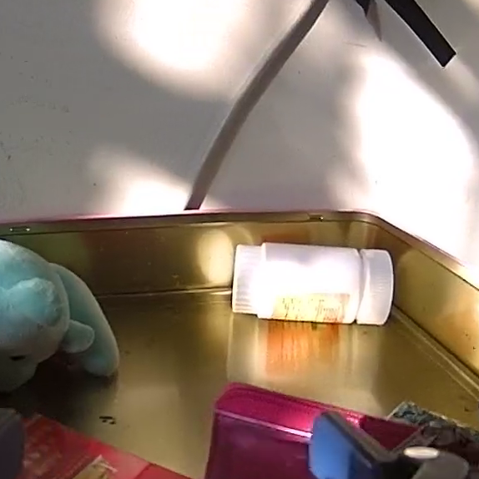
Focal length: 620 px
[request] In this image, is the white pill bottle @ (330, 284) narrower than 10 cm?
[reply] Yes
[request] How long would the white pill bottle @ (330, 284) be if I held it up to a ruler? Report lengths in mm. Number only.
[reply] 106
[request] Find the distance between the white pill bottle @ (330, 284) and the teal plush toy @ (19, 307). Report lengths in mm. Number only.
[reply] 206
